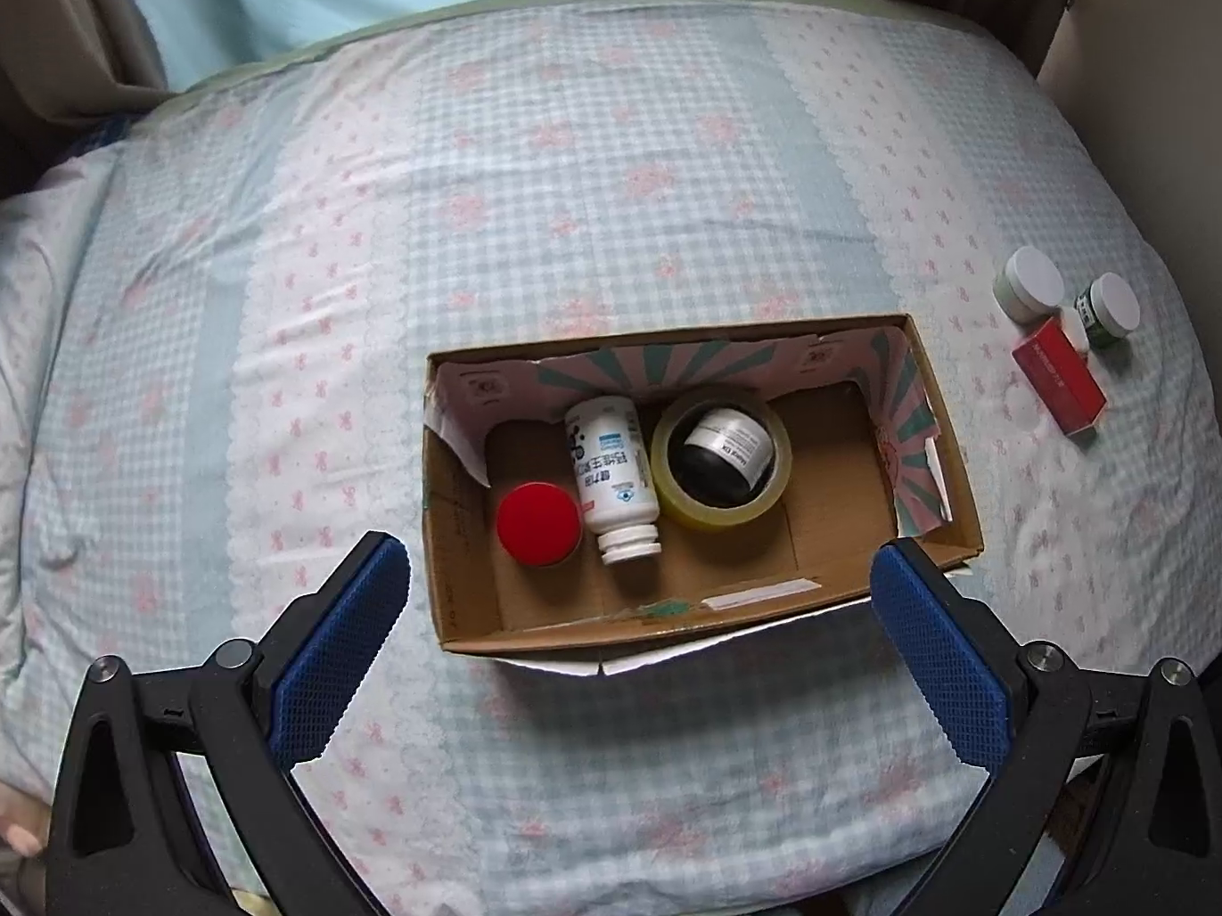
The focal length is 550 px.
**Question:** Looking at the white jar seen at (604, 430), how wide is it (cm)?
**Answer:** Roughly 4.7 cm.

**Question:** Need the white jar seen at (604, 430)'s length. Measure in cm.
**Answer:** around 10.6 cm

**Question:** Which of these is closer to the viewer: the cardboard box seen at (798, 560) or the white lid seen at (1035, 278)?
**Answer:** The cardboard box.

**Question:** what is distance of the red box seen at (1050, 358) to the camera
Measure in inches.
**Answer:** 15.9 in from the camera.

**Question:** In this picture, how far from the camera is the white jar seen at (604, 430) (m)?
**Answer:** Approximately 0.354 m.

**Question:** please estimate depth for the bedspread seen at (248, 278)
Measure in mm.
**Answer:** Looks like 441 mm.

